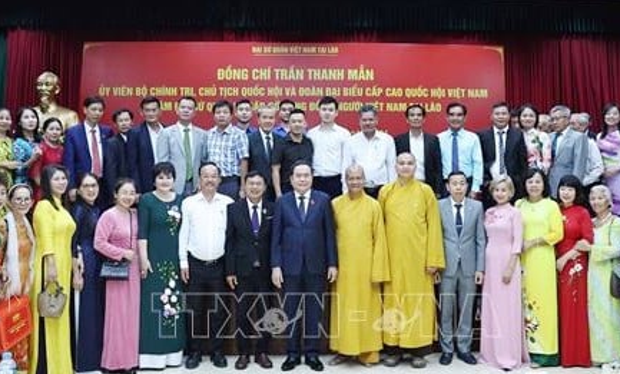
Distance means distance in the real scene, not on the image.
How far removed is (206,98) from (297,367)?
4.24m

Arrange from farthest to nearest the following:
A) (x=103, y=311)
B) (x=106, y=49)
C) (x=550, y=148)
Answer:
(x=106, y=49) > (x=550, y=148) > (x=103, y=311)

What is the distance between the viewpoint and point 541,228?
16.3ft

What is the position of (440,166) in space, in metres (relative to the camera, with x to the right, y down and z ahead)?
(1.16, -0.18, 5.76)

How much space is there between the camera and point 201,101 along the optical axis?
8.17m

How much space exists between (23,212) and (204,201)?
1318 millimetres

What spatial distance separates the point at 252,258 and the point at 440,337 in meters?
1.60

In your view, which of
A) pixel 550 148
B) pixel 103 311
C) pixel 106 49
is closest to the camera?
pixel 103 311

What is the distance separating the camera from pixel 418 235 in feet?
16.4

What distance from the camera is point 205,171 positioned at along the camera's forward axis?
499 cm

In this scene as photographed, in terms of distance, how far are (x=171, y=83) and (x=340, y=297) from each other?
427 cm

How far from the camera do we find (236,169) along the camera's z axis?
570 cm

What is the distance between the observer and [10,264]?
4.00 metres

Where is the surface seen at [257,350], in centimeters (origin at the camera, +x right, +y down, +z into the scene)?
(-41, 127, 510)

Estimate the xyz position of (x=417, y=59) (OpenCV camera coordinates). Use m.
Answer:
(1.36, -1.62, 8.20)

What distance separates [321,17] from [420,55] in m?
1.60

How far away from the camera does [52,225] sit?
4.33m

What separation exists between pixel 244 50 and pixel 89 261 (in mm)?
4208

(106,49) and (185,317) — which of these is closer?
(185,317)

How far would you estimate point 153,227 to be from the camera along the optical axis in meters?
4.98

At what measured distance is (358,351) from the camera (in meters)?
4.89

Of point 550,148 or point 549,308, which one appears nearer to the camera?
point 549,308

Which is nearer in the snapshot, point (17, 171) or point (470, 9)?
point (17, 171)
